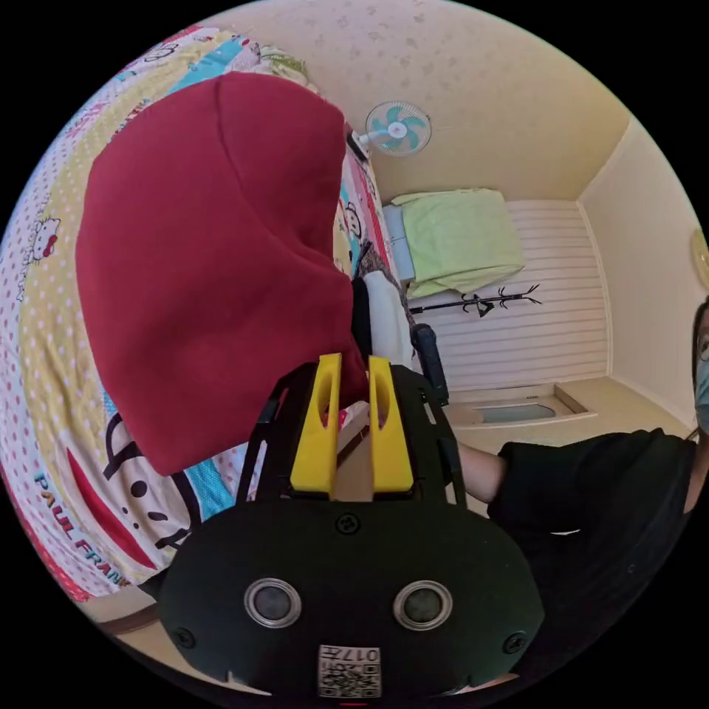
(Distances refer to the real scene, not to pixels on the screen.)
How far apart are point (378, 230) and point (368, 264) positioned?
359 mm

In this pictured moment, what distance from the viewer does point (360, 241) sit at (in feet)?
2.283

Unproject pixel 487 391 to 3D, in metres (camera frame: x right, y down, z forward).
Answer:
(1.643, 0.365, 2.320)

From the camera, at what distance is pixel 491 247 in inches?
62.53

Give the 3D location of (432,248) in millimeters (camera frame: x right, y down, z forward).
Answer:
(718, -1078, 1736)

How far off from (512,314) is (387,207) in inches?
70.95

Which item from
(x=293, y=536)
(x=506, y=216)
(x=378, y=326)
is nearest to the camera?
(x=293, y=536)

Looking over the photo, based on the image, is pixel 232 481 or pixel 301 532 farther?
pixel 232 481

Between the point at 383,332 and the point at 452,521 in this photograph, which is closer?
the point at 452,521

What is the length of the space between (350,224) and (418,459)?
77.7cm

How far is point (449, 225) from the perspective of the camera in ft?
5.361

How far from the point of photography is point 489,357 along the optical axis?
218.8 cm

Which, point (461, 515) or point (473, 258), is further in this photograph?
point (473, 258)

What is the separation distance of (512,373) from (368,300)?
2.484 m

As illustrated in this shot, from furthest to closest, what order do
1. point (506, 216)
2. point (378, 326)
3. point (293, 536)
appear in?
point (506, 216) → point (378, 326) → point (293, 536)

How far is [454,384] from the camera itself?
2439 mm

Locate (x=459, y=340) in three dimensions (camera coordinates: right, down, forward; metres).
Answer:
(1.192, -0.256, 2.258)

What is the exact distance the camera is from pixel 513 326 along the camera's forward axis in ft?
6.483

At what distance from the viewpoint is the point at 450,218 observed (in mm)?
1612

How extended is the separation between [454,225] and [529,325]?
1.415m

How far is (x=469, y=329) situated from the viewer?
2177 mm

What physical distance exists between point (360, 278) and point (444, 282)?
5.573ft

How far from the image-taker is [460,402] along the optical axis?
2.481 metres
